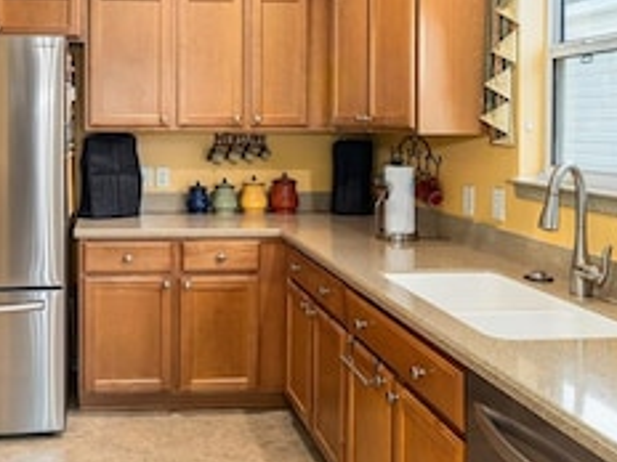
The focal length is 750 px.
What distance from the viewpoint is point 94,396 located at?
3587 mm

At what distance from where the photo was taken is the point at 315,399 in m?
3.18

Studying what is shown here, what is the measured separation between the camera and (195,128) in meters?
3.92

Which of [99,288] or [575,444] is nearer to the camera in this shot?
[575,444]

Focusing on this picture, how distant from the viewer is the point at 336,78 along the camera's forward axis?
3.86 m

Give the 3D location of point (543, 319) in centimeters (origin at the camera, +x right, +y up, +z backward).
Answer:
(62, -23, -232)

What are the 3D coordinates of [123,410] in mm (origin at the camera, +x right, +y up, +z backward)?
(-911, -858, -3653)

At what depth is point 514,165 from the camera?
9.82 feet

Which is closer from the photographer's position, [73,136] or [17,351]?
[17,351]

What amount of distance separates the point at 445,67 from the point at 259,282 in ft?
4.37

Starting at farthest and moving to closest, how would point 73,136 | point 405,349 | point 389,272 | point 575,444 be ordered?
point 73,136
point 389,272
point 405,349
point 575,444

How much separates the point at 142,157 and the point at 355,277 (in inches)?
76.5

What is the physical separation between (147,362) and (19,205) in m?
0.99

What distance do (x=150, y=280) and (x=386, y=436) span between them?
1.55 meters

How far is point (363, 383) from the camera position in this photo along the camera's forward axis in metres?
2.56

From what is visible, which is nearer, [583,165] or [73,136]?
[583,165]

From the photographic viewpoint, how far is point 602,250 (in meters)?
2.52

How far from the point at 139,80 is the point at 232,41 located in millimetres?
536

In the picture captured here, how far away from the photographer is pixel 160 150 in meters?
4.13

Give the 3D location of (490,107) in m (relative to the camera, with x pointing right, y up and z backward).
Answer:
(0.66, 0.49, -3.03)

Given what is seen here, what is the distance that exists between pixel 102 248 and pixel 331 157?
1478mm

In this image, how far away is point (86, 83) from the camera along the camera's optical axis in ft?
12.1

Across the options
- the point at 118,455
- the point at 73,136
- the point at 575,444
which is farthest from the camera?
the point at 73,136
